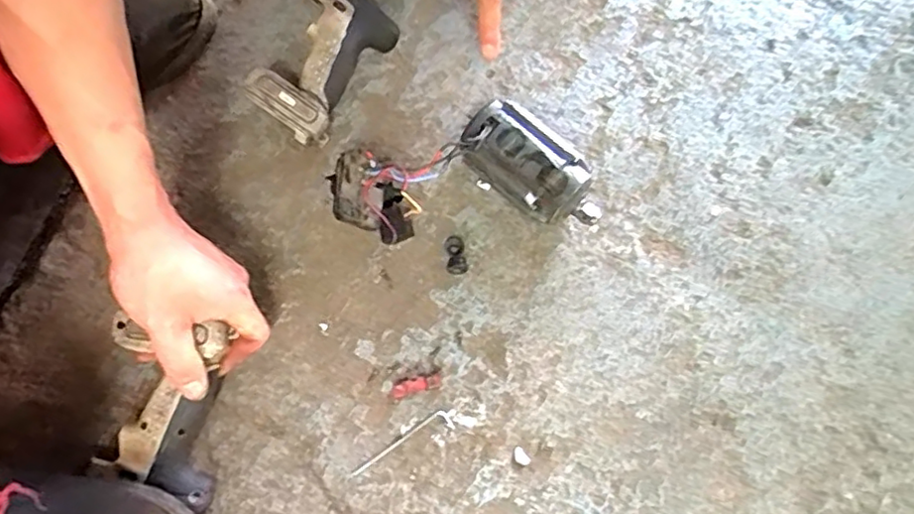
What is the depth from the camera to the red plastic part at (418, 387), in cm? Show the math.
Edge pixels: (389, 394), (441, 377)
Actual span across the view ≈ 4.5 cm
Apparent span = sqrt((441 - 389)^2 + (394 - 377)^2) = 55 px
Focal length ≈ 610 px
Distance from the camera = focal length * actual span / apparent span = 610 * 4.5 / 55 = 49.9 cm
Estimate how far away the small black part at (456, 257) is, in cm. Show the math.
Edge pixels: (454, 234), (458, 275)
Actual span across the view ≈ 3.6 cm
Apparent span = sqrt((458 - 454)^2 + (275 - 234)^2) = 41 px
Distance from the camera = focal length * actual span / apparent span = 610 * 3.6 / 41 = 53.6 cm
